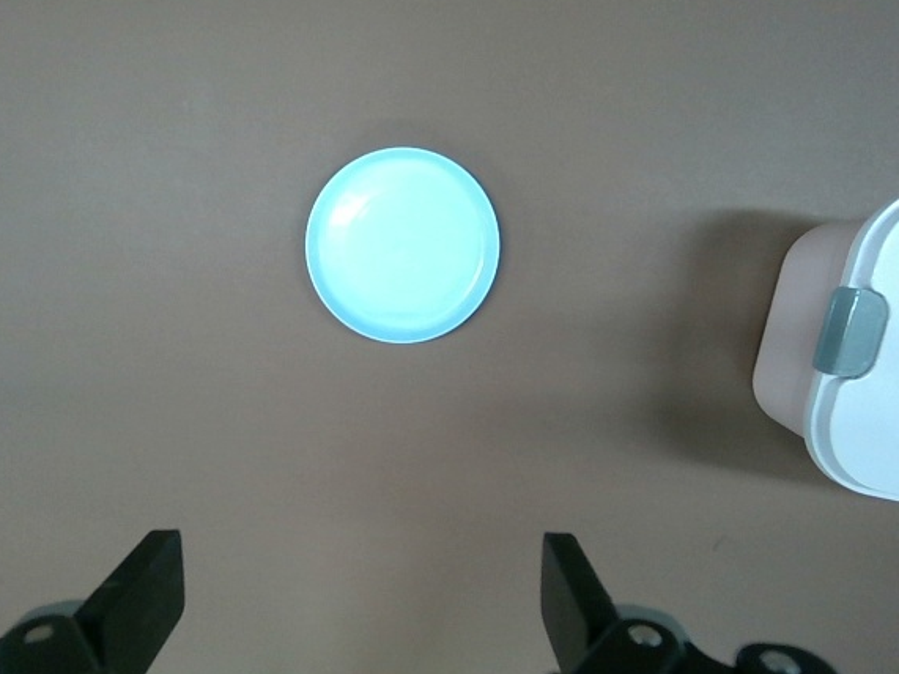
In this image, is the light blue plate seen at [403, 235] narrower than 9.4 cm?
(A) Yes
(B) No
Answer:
B
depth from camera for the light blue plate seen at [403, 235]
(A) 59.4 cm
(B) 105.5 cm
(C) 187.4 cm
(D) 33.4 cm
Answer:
A
